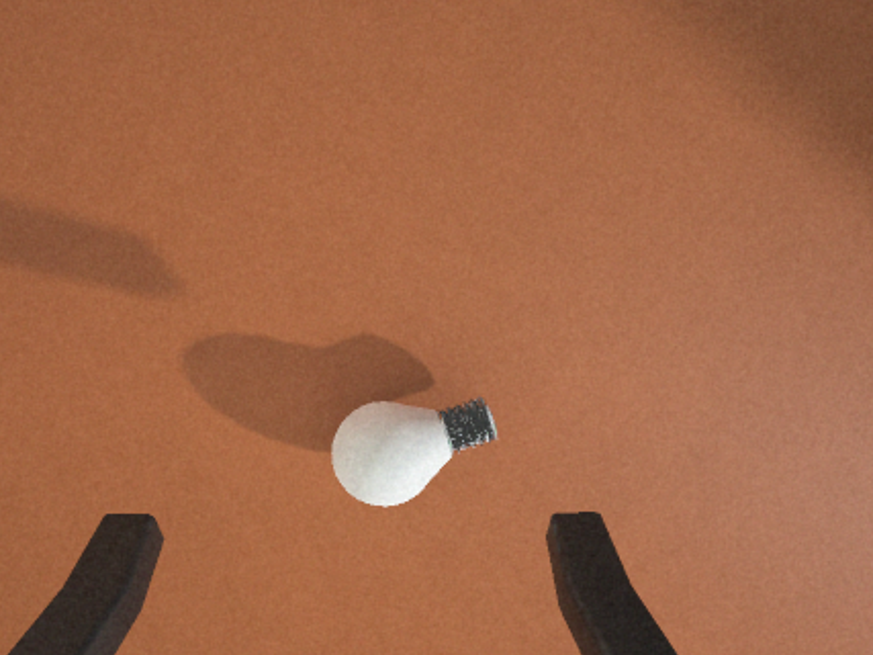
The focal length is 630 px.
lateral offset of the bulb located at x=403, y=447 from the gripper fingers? Right: 1.0 cm
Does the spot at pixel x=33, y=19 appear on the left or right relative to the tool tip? Left
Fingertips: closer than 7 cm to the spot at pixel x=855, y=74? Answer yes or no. No
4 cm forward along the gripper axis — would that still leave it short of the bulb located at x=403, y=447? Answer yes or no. No
